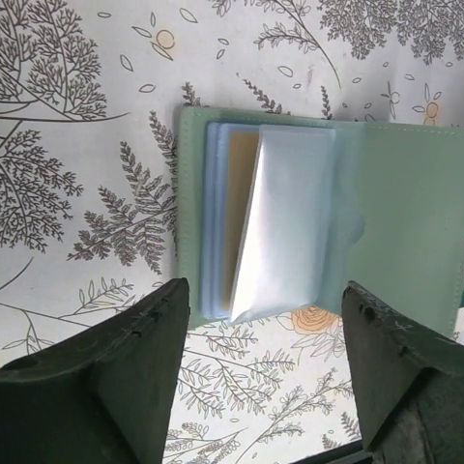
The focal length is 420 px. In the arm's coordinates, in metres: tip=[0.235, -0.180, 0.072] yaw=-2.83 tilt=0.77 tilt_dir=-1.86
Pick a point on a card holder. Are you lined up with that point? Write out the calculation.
Card holder: pixel (408, 213)
Spot straight below the gripper: (207, 249)
Offset right in the image ≈ 0.082 m
Offset up in the image ≈ 0.018 m
Image right, in the arm's axes = (cos(yaw), sin(yaw)) = (cos(-2.83), sin(-2.83)) = (-0.952, -0.307)
Image up, in the arm's axes = (-sin(yaw), cos(yaw)) = (0.307, -0.952)
Move = offset right × image right + offset up × image up = 0.082 × (-0.952, -0.307) + 0.018 × (0.307, -0.952) = (-0.073, -0.042) m
New position = tip + move = (0.235, -0.180) + (-0.073, -0.042) = (0.162, -0.222) m
Distance to move = √((-0.073)² + (-0.042)²) = 0.084 m
Lined up (within 0.02 m)? 0.084 ≥ 0.02, so no
